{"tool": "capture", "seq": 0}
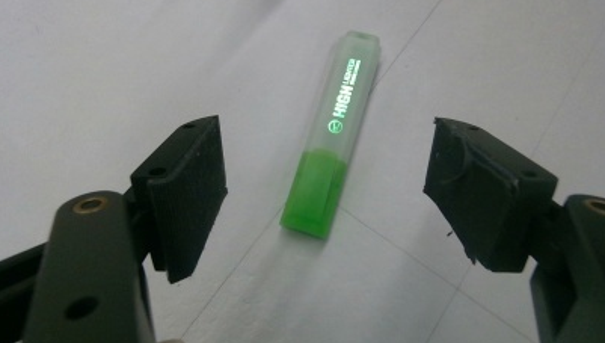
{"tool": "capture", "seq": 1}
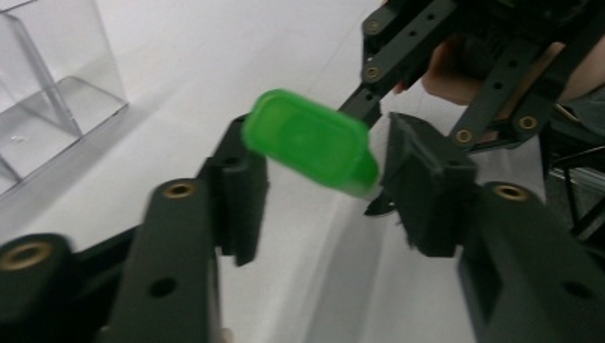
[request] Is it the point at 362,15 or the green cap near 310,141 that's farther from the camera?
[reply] point at 362,15
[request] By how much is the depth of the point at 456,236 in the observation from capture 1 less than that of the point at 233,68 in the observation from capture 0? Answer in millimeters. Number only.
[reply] 116
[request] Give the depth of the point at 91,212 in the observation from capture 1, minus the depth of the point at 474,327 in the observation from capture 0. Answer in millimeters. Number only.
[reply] 33
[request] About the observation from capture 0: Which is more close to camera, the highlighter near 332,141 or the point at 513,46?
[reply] highlighter near 332,141
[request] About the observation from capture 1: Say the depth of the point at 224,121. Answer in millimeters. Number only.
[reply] 242
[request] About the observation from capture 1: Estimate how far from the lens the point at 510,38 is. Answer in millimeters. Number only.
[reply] 140
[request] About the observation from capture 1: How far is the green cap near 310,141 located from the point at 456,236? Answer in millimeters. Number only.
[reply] 46
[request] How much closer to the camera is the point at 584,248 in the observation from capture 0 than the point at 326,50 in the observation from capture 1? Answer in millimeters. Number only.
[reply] 263
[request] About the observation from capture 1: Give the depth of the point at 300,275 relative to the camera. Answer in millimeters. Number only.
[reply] 178
